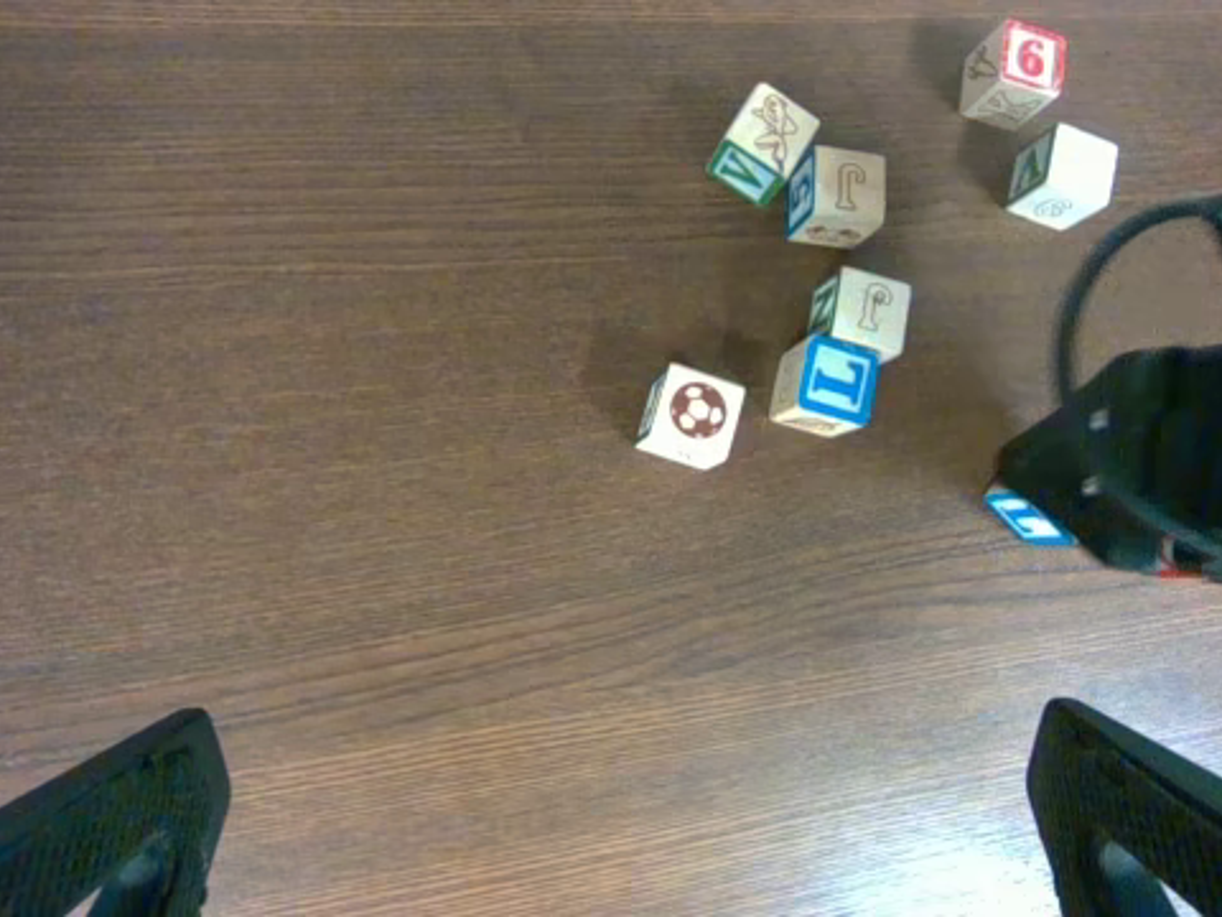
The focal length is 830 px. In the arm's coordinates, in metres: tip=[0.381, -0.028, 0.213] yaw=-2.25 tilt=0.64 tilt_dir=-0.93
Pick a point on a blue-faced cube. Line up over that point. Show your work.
Blue-faced cube: pixel (826, 380)
Spot straight below the gripper: (525, 640)
Gap right in the picture ≈ 0.110 m
Gap up in the picture ≈ 0.099 m
Picture right, in the arm's axes = (cos(yaw), sin(yaw)) = (cos(-2.25), sin(-2.25)) = (-0.628, -0.778)
Picture up, in the arm's axes = (-sin(yaw), cos(yaw)) = (0.778, -0.628)
Move = gap right × picture right + gap up × picture up = 0.110 × (-0.628, -0.778) + 0.099 × (0.778, -0.628) = (0.008, -0.148) m
Goal = tip + move = (0.381, -0.028) + (0.008, -0.148) = (0.389, -0.176) m
Length of the move = √(0.008² + (-0.148)²) = 0.148 m
Lined up to begin with (within 0.02 m)? 0.148 ≥ 0.02, so no
